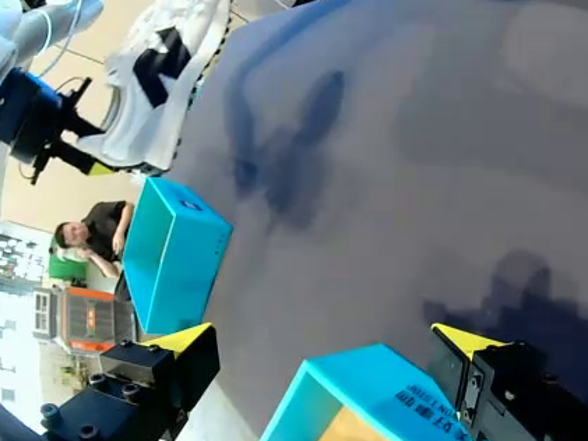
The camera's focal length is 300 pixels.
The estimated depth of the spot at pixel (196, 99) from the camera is 1082 millimeters.
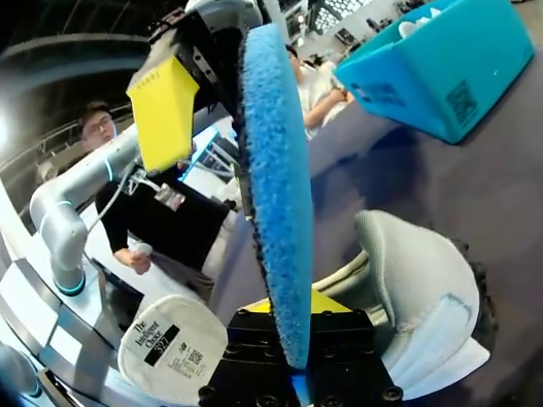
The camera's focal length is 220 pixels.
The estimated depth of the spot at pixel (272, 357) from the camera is 62 millimeters.
